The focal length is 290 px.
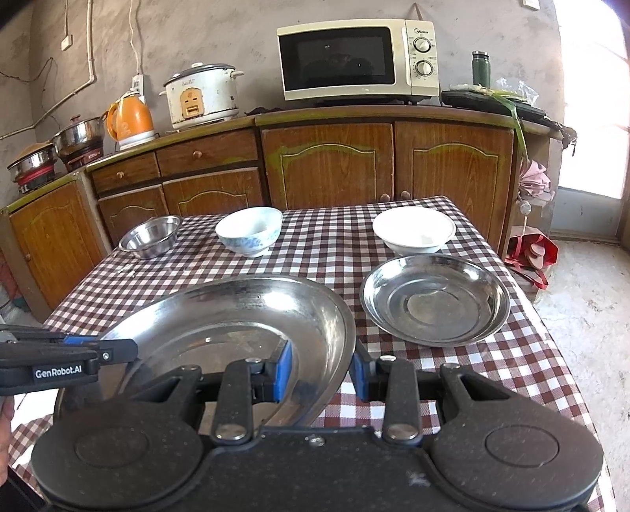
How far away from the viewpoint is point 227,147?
0.81 metres

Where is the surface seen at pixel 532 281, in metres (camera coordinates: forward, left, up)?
(0.914, -0.840, -0.021)

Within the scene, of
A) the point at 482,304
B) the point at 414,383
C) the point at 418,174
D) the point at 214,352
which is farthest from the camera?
the point at 418,174

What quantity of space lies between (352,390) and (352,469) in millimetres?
268

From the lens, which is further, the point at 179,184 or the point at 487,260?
the point at 179,184

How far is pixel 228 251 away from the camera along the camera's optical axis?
587 mm

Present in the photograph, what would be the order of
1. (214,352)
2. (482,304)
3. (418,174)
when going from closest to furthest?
(214,352) → (482,304) → (418,174)

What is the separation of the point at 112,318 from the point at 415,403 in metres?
0.55

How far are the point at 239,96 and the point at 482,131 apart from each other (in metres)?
1.02

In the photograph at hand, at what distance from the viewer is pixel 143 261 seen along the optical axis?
0.59 meters

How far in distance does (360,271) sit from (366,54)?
652 mm

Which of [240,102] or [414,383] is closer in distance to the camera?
[414,383]

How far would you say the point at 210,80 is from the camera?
0.80m

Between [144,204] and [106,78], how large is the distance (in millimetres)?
1030

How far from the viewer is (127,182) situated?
0.90 m

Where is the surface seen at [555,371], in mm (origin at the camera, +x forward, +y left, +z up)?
(255, -292, -116)

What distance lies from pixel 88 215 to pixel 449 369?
1.35 metres

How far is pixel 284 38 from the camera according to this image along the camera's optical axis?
0.65 m

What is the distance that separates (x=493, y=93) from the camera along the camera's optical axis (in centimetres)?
60.5

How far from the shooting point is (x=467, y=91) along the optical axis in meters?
0.69

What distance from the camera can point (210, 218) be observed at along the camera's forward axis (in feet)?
2.61

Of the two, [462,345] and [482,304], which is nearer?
[462,345]

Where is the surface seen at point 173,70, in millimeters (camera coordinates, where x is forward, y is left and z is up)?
(1052, 703, 1014)
